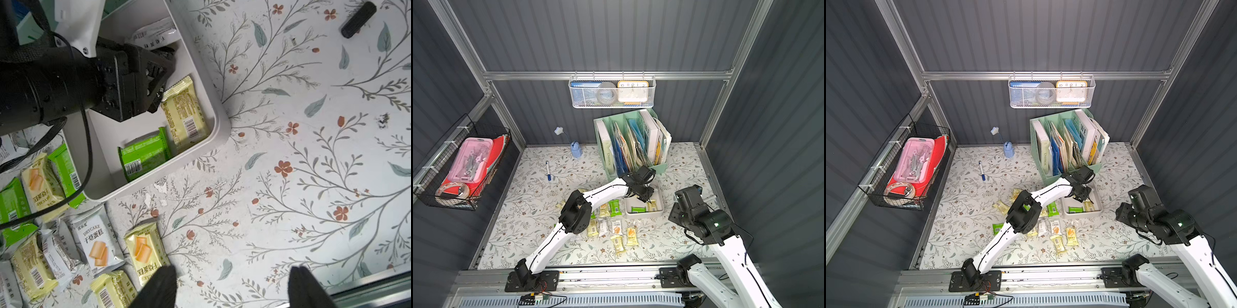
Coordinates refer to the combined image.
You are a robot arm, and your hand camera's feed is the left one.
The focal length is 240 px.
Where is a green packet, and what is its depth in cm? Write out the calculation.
Pixel: (144, 154)
Edge pixels: (121, 166), (168, 142)
Size in pixels = √((168 − 121)² + (166 − 142)²) = 53 px
Actual size ≈ 7.0 cm
Depth = focal length × actual size / size in pixels = 240 × 7.0 / 53 = 31.7 cm
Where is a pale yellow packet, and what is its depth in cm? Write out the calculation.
Pixel: (184, 114)
Edge pixels: (167, 120), (200, 108)
Size in pixels = √((200 − 167)² + (120 − 108)²) = 35 px
Actual size ≈ 4.5 cm
Depth = focal length × actual size / size in pixels = 240 × 4.5 / 35 = 30.9 cm
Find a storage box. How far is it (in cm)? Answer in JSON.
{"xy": [219, 124], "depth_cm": 26.0}
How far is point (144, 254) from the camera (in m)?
0.307
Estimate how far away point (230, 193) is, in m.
0.303
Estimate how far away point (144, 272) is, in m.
0.306
